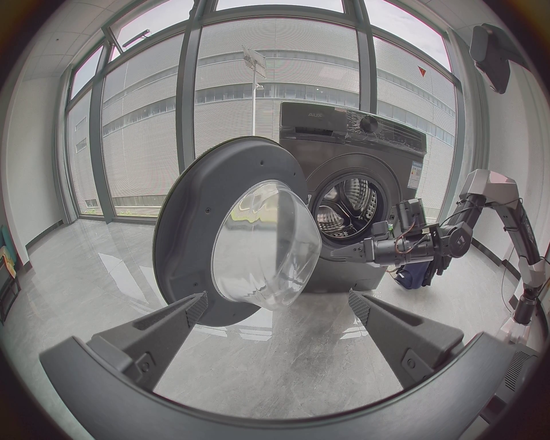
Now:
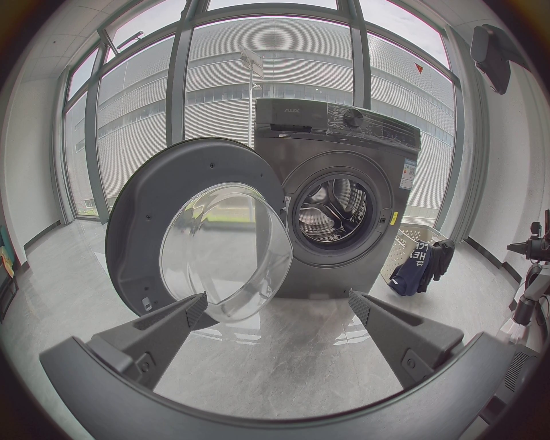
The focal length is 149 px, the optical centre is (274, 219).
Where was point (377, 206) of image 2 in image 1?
[387, 205]
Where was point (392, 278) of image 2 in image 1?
[399, 273]
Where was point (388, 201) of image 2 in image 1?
[397, 200]
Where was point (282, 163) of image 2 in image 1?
[305, 163]
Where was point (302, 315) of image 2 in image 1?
[317, 308]
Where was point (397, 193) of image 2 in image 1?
[405, 192]
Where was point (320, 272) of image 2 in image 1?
[335, 266]
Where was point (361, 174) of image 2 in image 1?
[375, 175]
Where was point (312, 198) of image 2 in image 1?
[324, 196]
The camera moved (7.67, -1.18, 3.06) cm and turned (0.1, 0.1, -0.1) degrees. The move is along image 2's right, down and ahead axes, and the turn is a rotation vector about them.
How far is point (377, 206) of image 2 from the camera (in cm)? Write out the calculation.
In image 1: (387, 205)
Lens distortion: too large to triangulate
Depth by eye: about 48.4 cm
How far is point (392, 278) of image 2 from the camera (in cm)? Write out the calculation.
In image 1: (399, 273)
Lens distortion: too large to triangulate
Depth by eye: about 66.4 cm
